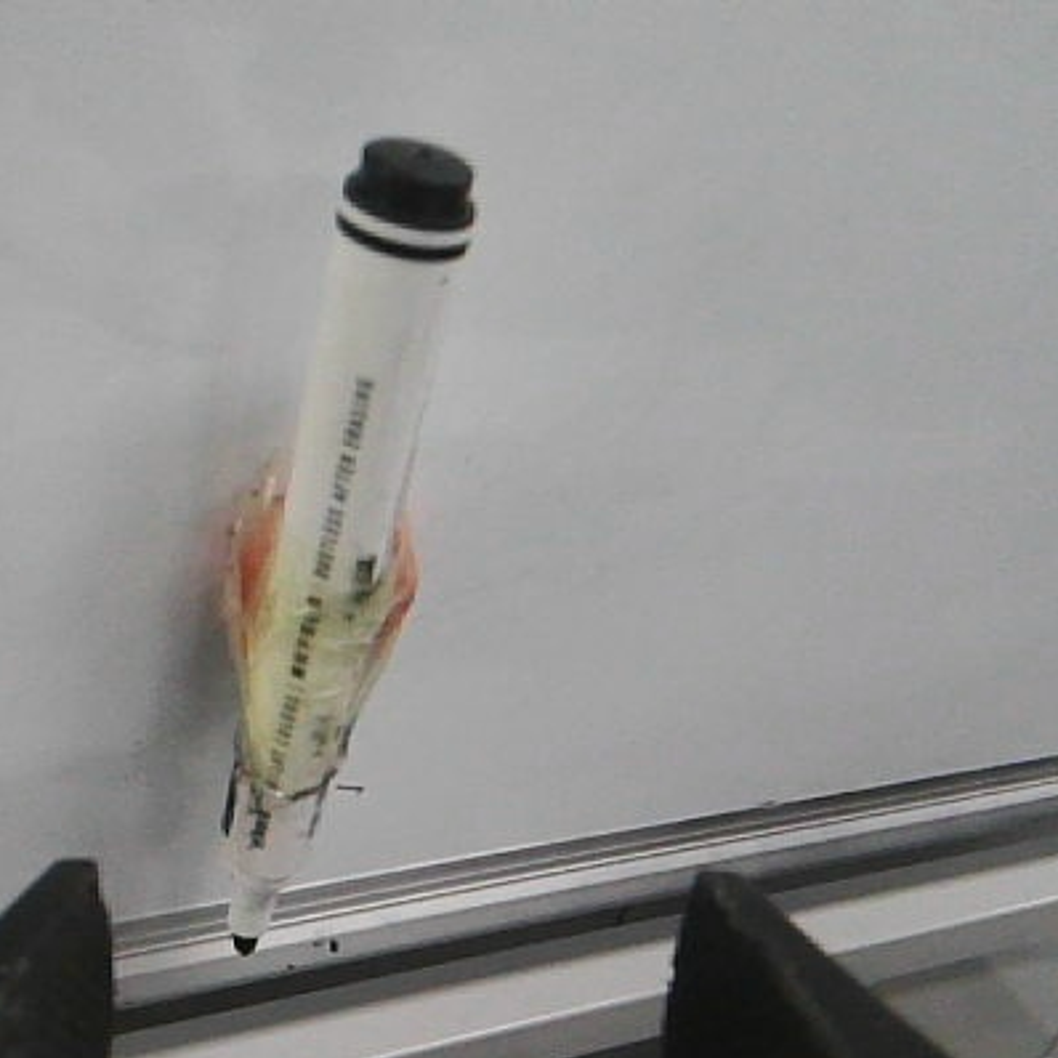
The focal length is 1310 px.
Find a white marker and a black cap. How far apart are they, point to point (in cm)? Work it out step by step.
White marker: at (333, 599), depth ≈ 17.2 cm
Black cap: at (410, 184), depth ≈ 13.7 cm
Gap across the image ≈ 4.5 cm
Depth gap = 17.2 - 13.7 = 3.5 cm
Total distance = √(gap across the image² + depth gap²) = √(4.5² + 3.5²) = 5.7 cm
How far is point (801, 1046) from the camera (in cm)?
8.6
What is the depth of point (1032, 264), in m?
0.22
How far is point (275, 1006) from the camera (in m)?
0.28
